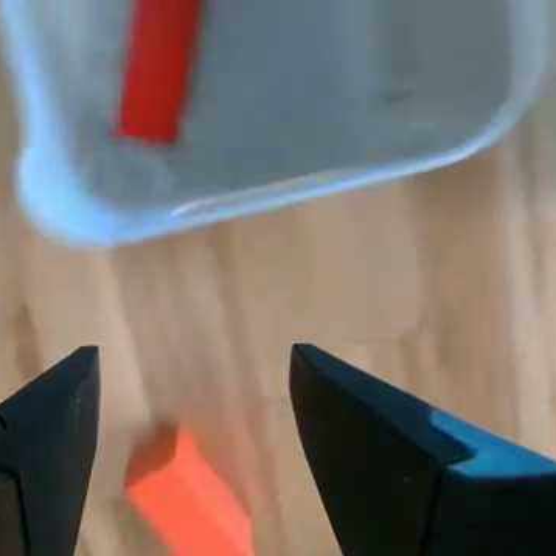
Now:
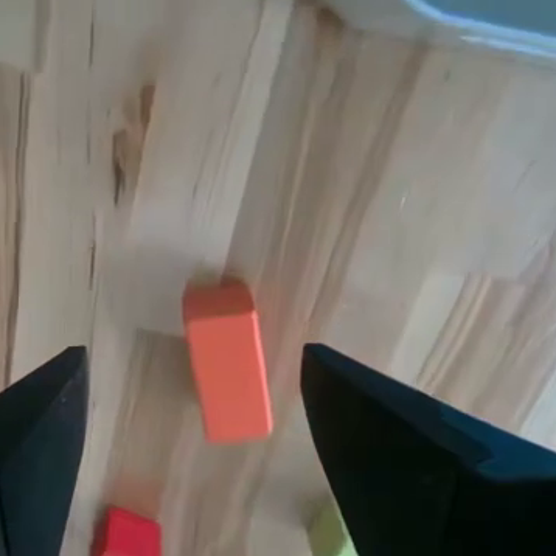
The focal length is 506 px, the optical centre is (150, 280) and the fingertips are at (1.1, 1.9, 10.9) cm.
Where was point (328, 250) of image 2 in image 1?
[232, 370]
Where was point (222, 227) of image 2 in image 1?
[133, 389]
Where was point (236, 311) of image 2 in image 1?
[178, 450]
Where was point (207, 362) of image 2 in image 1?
[161, 514]
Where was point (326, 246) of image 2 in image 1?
[228, 367]
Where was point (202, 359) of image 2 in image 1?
[156, 513]
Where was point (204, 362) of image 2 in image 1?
[159, 515]
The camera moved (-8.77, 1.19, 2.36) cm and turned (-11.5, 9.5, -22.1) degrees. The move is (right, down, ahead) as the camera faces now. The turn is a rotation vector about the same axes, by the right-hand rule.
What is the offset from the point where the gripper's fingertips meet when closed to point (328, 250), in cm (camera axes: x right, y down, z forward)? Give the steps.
Same point in image 1: (232, 370)
Lens distortion: small
With the camera's turn undone = (232, 370) rotated by (11.5, -9.5, 22.1) degrees = (129, 277)
Shift in x = 129 - 328 = -199 px
Pixels from centre = 129 - 150 = -21 px
Depth = (focal length * move right - pixels from centre * move ahead) / shift = (506 * (-8.77) - (-21) * 2.36) / (-199) = (-4437.62 - (-49.56)) / (-199) = -4388.06 / (-199) = 22.1 cm
Right of the camera = (x - centre x) * depth / focal length = (328 - 150) * 22.1 / 506 = 7.8 cm
Down from the camera = (y - centre y) * depth / focal length = (250 - 280) * 22.1 / 506 = -1.3 cm
Offset = (right, down, depth) - fingertips = (7.8, -1.3, 22.1) - (1.1, 1.9, 10.9) = (6.7, -3.2, 11.2) cm
Between the fingers? no
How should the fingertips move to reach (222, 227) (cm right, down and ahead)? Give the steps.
Same point in image 1: (133, 389)
Lens distortion: small
With the camera's turn undone = (133, 389) rotated by (11.5, -9.5, 22.1) degrees = (30, 259)
Shift in x = 30 - 222 = -192 px
Pixels from centre = 30 - 150 = -120 px
Depth = (focal length * move right - pixels from centre * move ahead) / shift = (506 * (-8.77) - (-120) * 2.36) / (-192) = (-4437.62 - (-283.2)) / (-192) = -4154.42 / (-192) = 21.6 cm
Right of the camera = (x - centre x) * depth / focal length = (222 - 150) * 21.6 / 506 = 3.1 cm
Down from the camera = (y - centre y) * depth / focal length = (227 - 280) * 21.6 / 506 = -2.3 cm
Offset = (right, down, depth) - fingertips = (3.1, -2.3, 21.6) - (1.1, 1.9, 10.9) = (2.0, -4.2, 10.7) cm
Between the fingers? no
